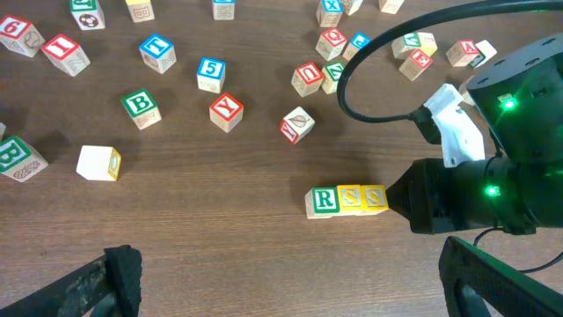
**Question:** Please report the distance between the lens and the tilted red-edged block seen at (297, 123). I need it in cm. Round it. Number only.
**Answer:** 36

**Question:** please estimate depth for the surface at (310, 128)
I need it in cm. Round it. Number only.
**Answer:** 37

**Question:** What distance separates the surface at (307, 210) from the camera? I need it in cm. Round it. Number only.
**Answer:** 34

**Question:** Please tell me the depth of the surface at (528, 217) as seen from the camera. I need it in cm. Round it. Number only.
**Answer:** 20

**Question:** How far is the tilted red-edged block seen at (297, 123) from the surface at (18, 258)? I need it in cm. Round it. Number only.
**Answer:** 32

